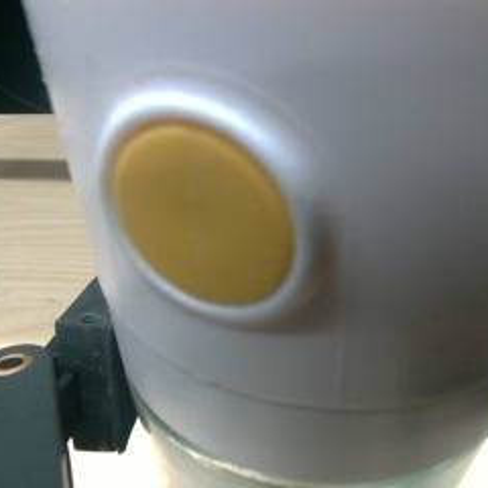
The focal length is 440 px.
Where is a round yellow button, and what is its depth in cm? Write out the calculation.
Position in the image: (200, 202)
Endpoints: (130, 140), (277, 287)
Span in pixels = √((277 - 130)² + (287 - 140)²) = 208 px
Actual span ≈ 2.1 cm
Depth = focal length × actual span / span in pixels = 440 × 2.1 / 208 = 4.4 cm
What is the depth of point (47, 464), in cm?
5.1
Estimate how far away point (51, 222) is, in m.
0.331
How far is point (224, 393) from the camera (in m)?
0.058
